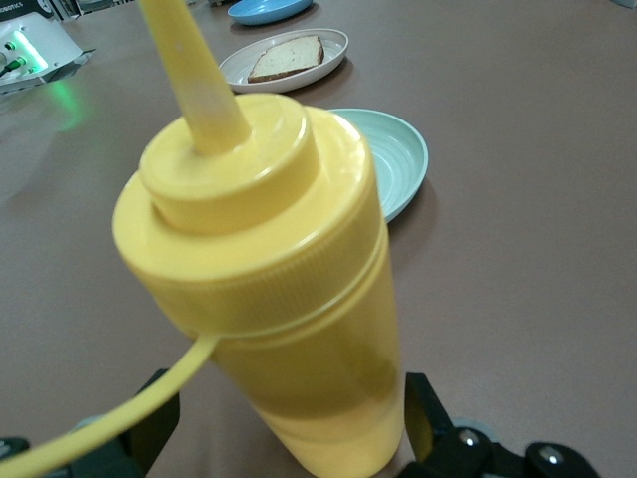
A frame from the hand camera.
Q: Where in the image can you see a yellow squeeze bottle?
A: (280, 278)
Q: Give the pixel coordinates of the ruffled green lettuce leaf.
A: not in the image
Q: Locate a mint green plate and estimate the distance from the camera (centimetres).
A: (399, 158), 34.6 cm
